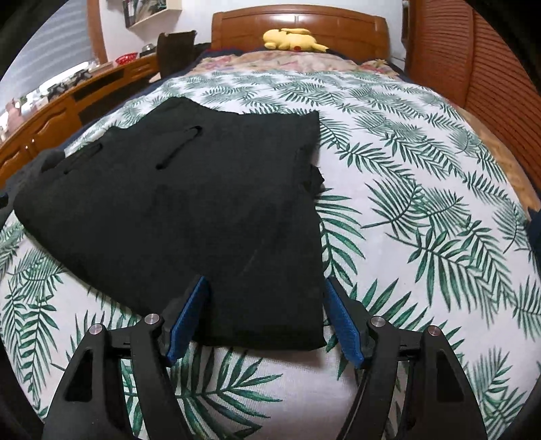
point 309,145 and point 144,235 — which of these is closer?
point 144,235

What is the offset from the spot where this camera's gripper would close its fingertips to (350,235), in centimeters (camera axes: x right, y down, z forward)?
(6.6, -2.8, 2.6)

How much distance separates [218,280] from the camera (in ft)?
0.385

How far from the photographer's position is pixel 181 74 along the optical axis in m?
0.944

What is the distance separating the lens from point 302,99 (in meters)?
0.396

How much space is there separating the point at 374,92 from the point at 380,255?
0.511 meters

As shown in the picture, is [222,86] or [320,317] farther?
[222,86]

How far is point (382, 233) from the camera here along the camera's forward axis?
15.4cm

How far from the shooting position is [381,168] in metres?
0.215

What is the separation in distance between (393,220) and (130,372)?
23.7cm

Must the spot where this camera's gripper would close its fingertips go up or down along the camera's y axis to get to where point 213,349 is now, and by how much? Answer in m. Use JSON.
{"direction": "down", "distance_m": 0.036}

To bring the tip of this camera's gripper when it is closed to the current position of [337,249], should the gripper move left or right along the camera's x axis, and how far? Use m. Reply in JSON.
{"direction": "right", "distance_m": 0.052}

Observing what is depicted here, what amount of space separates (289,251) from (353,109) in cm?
37.5

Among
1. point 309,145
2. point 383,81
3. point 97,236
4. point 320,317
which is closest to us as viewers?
point 320,317

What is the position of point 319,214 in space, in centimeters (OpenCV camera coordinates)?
(4.6, -0.8, 17.1)

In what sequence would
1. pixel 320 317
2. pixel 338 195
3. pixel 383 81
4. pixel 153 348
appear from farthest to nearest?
1. pixel 383 81
2. pixel 338 195
3. pixel 320 317
4. pixel 153 348

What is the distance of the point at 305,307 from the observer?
0.332ft

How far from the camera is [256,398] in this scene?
84mm

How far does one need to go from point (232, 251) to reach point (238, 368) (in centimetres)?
7.1

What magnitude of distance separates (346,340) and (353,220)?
0.112 m

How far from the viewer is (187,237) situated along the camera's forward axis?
0.136 m

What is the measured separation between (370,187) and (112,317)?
257 mm

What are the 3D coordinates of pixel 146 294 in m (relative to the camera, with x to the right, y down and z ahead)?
(-0.078, 0.045, 0.115)

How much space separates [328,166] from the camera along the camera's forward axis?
0.220m

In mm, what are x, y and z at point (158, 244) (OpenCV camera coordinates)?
(-76, 14, 135)

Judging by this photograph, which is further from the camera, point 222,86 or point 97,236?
point 222,86

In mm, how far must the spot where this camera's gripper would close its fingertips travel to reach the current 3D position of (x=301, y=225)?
42
